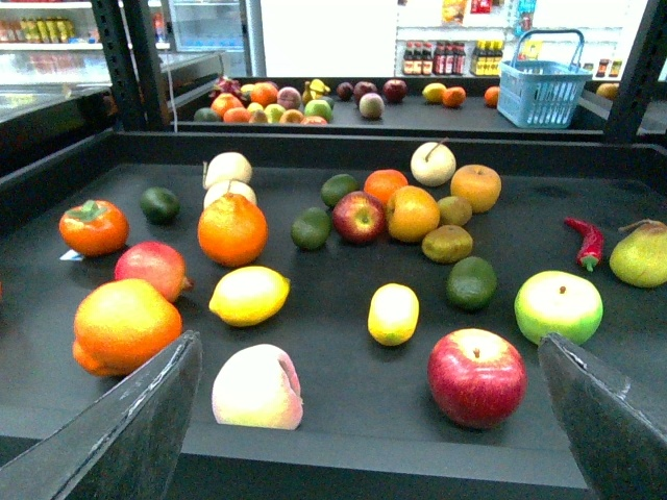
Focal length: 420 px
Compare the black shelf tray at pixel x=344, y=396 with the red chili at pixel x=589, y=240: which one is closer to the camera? black shelf tray
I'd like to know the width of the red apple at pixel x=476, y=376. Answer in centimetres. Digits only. 8
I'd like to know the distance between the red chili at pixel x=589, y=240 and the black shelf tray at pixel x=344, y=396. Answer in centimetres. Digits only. 47
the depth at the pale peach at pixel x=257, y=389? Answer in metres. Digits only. 0.33
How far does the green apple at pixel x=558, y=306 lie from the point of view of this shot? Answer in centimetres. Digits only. 43
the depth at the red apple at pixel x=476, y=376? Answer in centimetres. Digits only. 34
